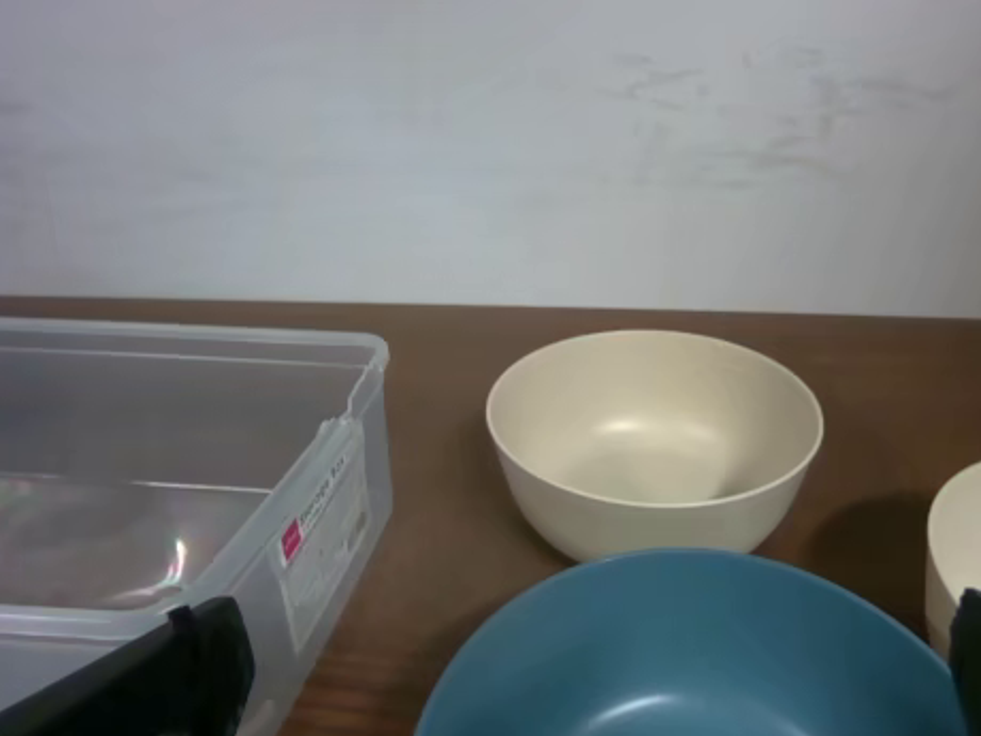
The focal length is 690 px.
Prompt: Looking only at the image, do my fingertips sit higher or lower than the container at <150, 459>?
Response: Lower.

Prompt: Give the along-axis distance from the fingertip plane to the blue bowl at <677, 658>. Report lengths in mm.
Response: Approx. 124 mm.

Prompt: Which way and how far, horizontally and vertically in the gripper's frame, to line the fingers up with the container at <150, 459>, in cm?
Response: Left: 25.2 cm, then down: 13.5 cm.

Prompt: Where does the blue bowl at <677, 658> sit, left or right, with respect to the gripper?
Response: Right.

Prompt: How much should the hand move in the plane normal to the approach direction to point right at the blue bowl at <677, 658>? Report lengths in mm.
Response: Right: 35 mm, then down: 134 mm.

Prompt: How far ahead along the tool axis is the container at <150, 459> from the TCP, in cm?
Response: Approx. 26.9 cm.

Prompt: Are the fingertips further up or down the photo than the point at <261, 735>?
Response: Up.

